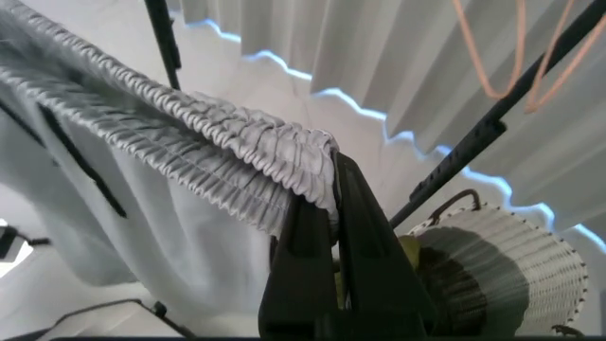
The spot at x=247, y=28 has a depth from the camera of 5 feet.
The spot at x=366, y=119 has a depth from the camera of 5 feet.
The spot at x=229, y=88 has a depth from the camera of 5 feet.
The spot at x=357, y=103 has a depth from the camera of 5 feet.
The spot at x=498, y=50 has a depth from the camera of 3 feet.
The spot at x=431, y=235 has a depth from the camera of 3 feet.
